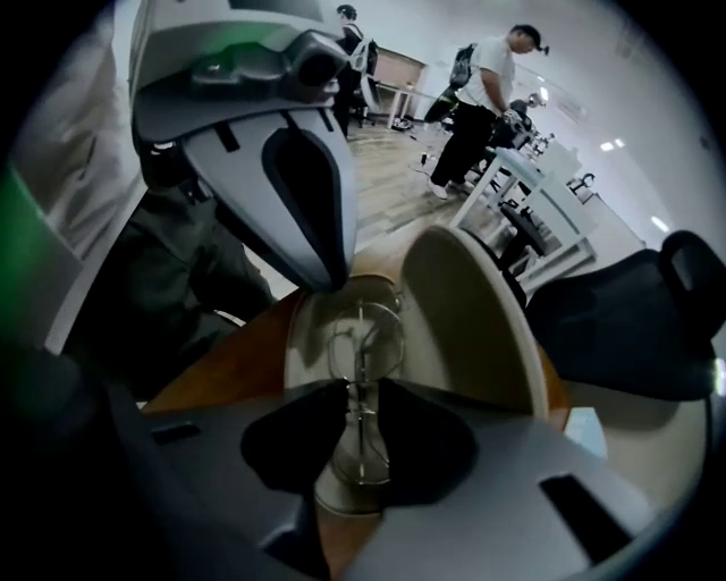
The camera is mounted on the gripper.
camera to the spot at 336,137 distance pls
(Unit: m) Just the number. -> 0.083
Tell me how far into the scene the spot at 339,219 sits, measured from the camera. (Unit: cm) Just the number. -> 9.6
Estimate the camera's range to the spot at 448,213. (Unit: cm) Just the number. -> 145.3
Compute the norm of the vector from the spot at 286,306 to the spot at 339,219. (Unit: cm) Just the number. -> 8.6
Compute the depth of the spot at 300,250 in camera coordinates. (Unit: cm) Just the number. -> 8.0
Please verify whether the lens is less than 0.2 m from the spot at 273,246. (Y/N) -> Y.
